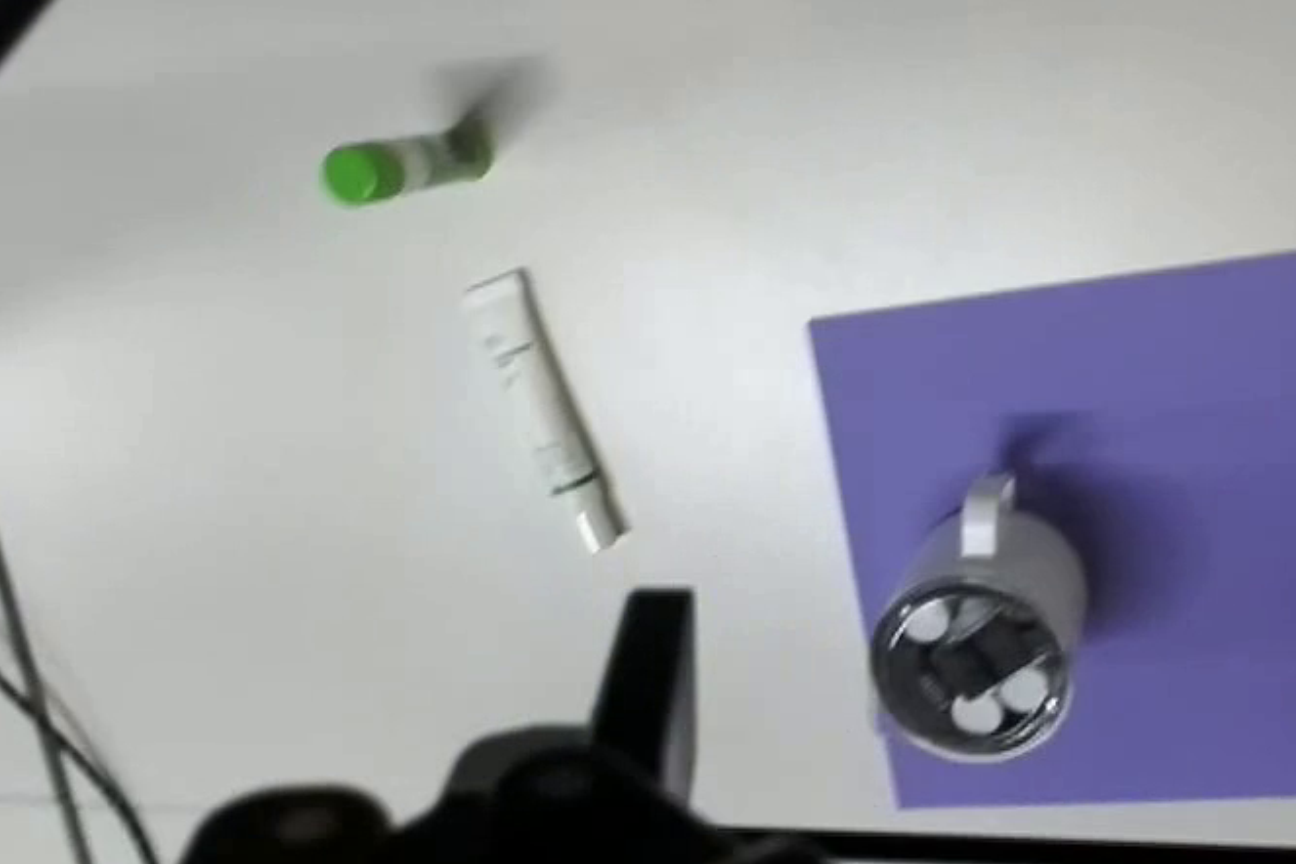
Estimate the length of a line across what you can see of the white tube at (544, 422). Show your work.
Real size: about 14.4 cm
Endpoints: (488, 280), (596, 552)
Apparent size = sqrt((596 - 488)^2 + (552 - 280)^2) = 293 px
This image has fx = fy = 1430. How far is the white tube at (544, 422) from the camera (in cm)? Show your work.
Depth = focal length * real size / apparent size = 1430 * 14.4 / 293 = 70.3 cm
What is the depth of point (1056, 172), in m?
0.626
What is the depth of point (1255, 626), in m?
0.661
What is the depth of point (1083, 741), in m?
0.699
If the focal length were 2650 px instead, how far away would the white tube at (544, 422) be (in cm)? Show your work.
Depth = focal length * real size / apparent size = 2650 * 14.4 / 293 = 130.2 cm
